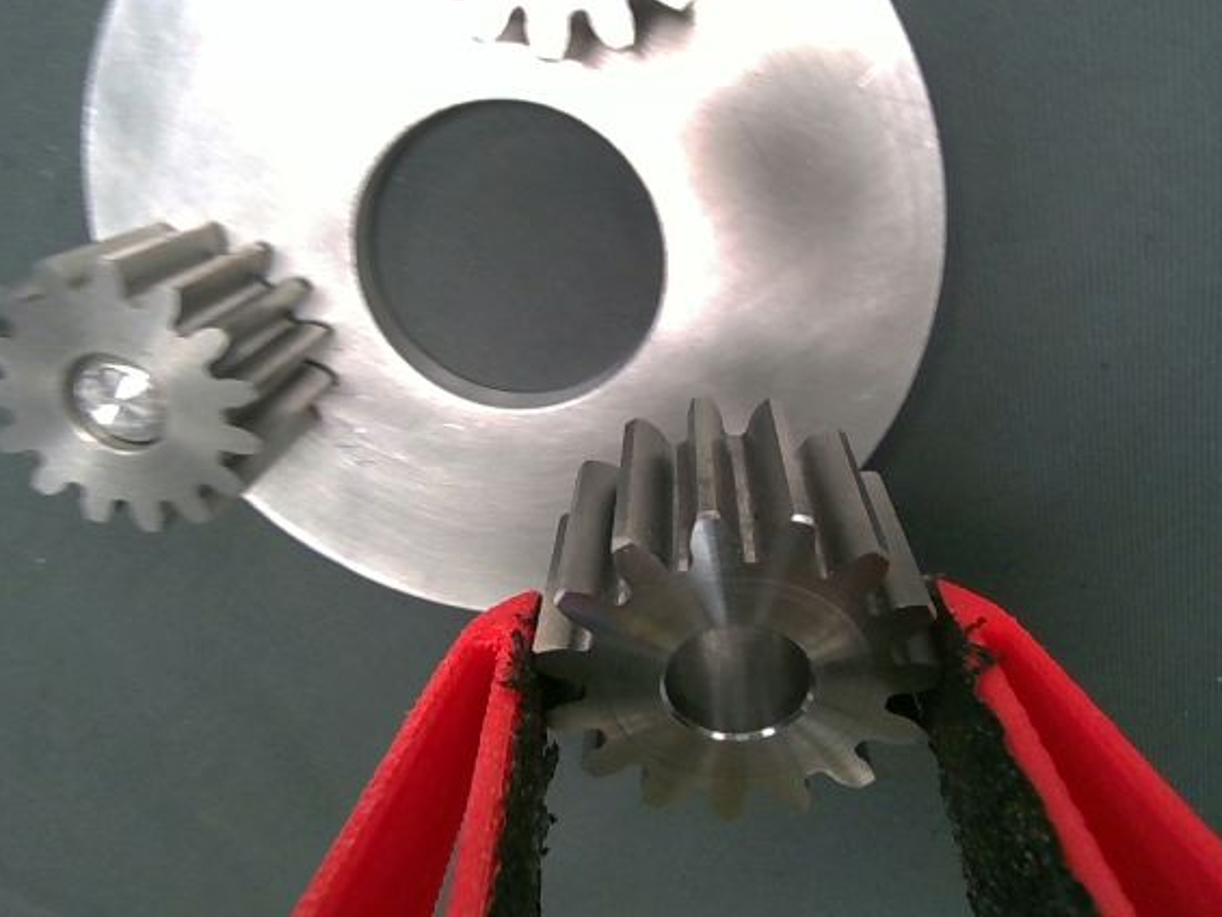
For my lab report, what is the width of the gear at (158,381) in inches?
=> 1.9
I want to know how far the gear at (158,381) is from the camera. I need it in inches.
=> 4.4
